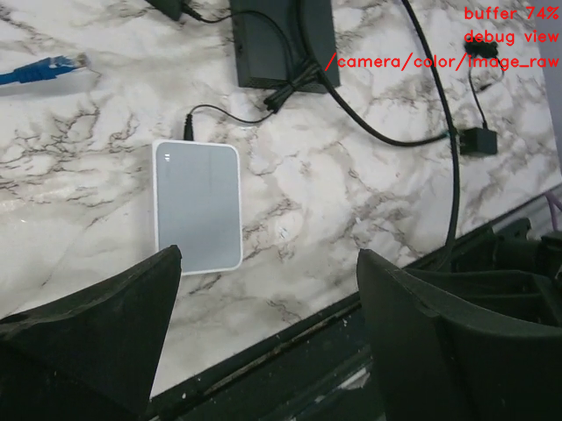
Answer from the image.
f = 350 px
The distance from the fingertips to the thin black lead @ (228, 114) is 195 millimetres.
